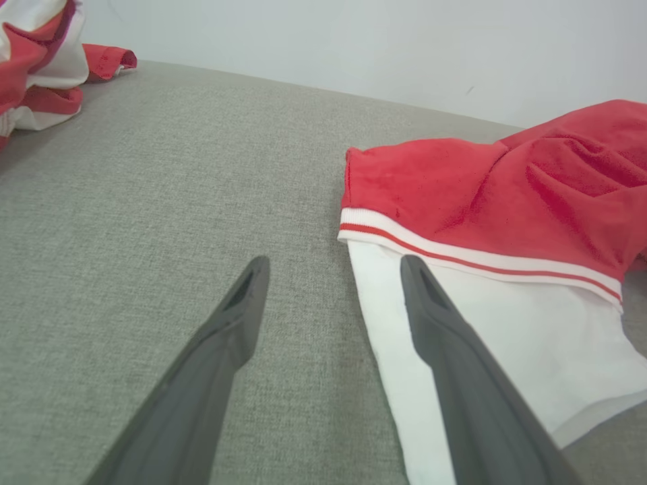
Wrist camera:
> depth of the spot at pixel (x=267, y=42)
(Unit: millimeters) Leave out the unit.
541
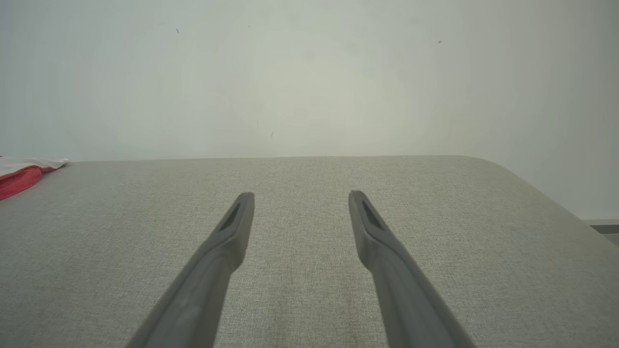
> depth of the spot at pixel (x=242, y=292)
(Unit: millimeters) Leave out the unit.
208
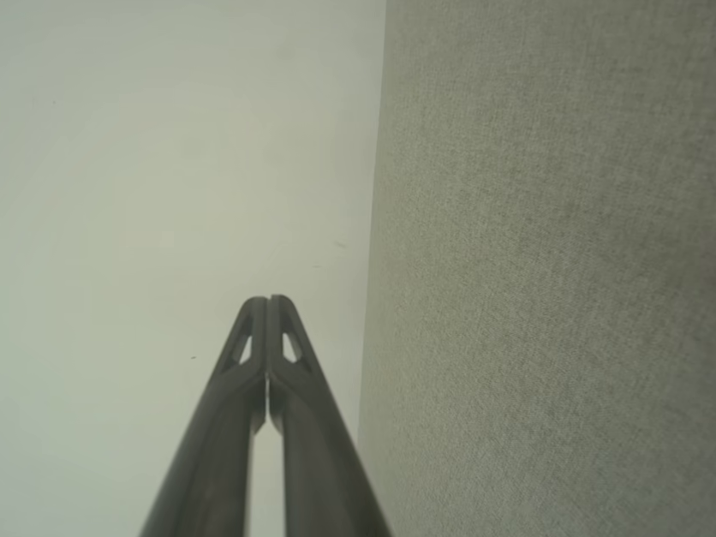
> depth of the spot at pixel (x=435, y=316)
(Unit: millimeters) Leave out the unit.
296
